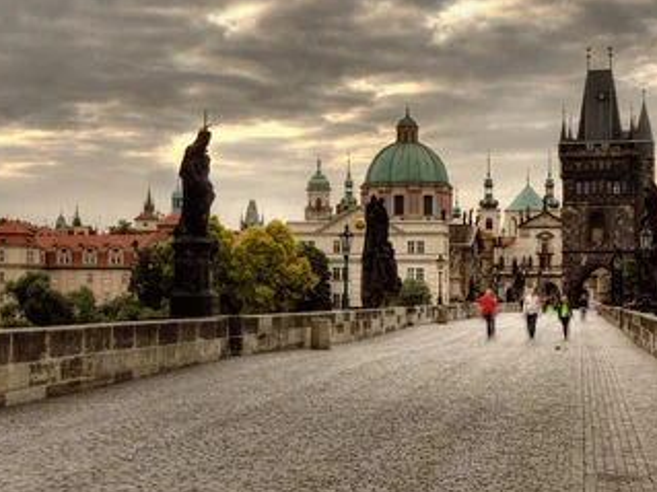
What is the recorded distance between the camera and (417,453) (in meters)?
9.15

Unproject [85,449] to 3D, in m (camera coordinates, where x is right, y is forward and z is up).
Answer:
(-1.93, 9.14, -1.62)

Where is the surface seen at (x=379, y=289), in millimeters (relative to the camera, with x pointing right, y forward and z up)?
(1858, 42049, -1571)

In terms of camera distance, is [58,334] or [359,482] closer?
[359,482]

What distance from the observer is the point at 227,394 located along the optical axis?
45.7 ft

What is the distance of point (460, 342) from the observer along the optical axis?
30.1 m

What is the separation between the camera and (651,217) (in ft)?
121

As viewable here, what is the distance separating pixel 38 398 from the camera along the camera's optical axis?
13000mm

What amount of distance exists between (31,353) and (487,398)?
538 centimetres

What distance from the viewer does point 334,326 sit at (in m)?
30.5

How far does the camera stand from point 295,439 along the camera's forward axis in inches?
389

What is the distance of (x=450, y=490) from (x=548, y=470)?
1263mm

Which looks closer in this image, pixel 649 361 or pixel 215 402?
pixel 215 402

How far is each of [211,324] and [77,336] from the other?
6.40 m

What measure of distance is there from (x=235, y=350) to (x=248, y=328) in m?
0.79

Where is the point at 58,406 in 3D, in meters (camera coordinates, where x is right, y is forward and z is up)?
(-2.92, 12.45, -1.74)

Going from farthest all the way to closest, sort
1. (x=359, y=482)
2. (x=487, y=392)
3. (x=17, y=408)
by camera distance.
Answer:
(x=487, y=392)
(x=17, y=408)
(x=359, y=482)

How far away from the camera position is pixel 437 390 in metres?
15.0

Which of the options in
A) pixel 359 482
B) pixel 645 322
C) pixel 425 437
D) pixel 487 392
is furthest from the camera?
pixel 645 322

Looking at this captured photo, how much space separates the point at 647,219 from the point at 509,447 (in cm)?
2982

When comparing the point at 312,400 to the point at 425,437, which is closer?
the point at 425,437

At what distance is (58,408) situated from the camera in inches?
482

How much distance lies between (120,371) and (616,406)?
6523 millimetres
